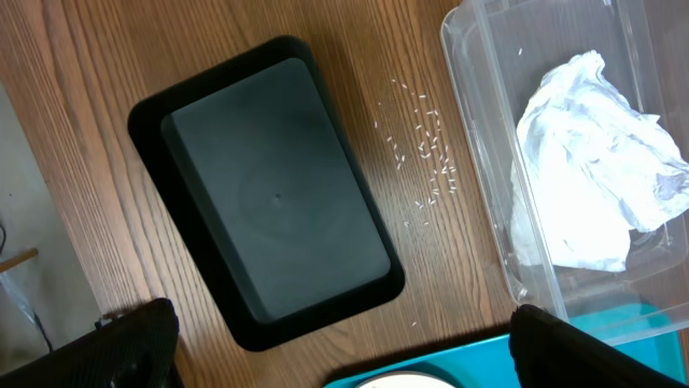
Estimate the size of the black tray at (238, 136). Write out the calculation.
Physical span ≈ 28.6 cm
Edge pixels: (210, 70), (323, 326)
Span in pixels = √((323 − 210)² + (326 − 70)²) = 280 px
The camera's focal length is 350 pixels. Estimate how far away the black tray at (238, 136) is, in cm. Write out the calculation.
Distance from the camera = focal length × physical span / span in pixels = 350 × 28.6 / 280 = 35.8 cm
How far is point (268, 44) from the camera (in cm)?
32.6
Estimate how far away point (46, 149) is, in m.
0.37
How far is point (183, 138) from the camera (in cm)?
36.5
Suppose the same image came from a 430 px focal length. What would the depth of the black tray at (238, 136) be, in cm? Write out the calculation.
Distance from the camera = focal length × physical span / span in pixels = 430 × 28.6 / 280 = 43.9 cm
